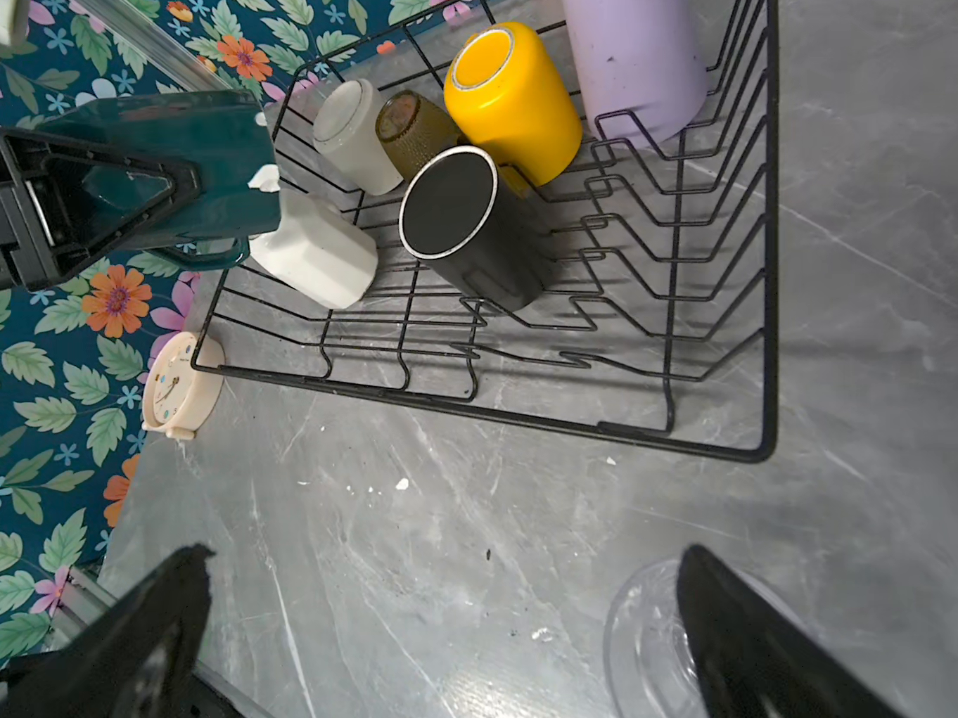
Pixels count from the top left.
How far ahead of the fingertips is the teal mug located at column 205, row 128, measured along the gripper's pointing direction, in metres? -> 0.210 metres
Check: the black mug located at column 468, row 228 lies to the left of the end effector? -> no
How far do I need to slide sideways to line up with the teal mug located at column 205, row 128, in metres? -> 0.123 metres left
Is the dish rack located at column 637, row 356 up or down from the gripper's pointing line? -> down
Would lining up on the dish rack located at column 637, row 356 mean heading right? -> yes
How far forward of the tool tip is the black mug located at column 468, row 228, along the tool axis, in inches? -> 8.7 inches
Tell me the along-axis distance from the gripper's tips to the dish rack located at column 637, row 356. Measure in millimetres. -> 217 millimetres
